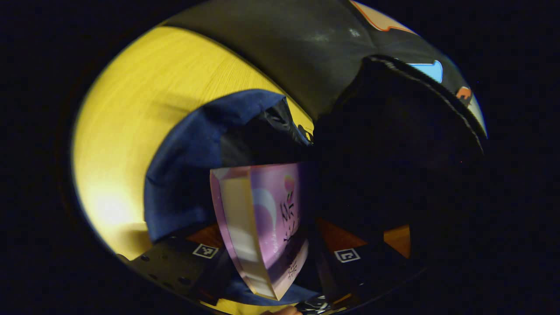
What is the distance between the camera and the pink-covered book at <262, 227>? 5.3 cm
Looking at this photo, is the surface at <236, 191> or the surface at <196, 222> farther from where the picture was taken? the surface at <196, 222>
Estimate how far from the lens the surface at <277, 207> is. 6.4 cm
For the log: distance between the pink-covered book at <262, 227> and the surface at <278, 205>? 1.6 cm
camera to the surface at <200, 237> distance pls 6.5 cm
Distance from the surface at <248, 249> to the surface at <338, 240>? 5.5 cm
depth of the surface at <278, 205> 6.5 cm
